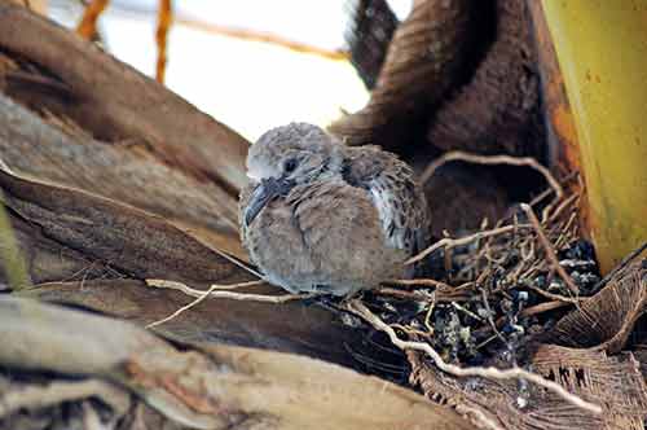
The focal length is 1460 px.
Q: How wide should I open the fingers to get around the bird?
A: 77 mm.
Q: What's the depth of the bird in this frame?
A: 713 mm.
